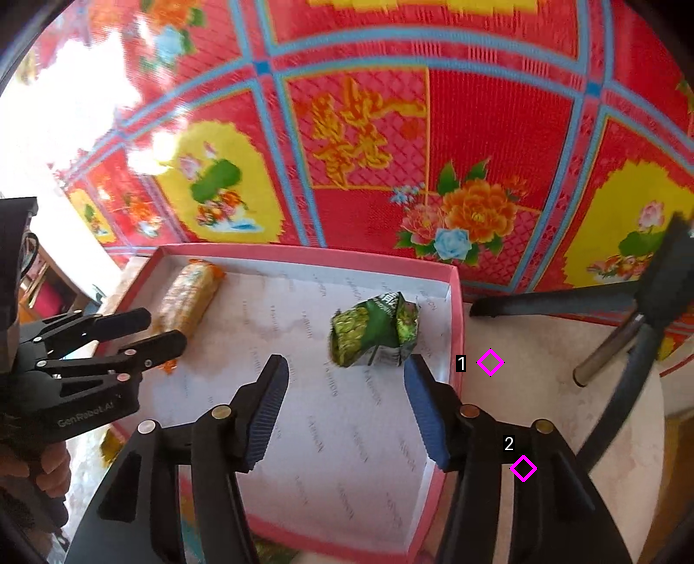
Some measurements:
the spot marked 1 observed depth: 0.152 metres
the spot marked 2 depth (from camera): 0.053 metres
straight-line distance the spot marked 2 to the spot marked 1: 0.107 metres
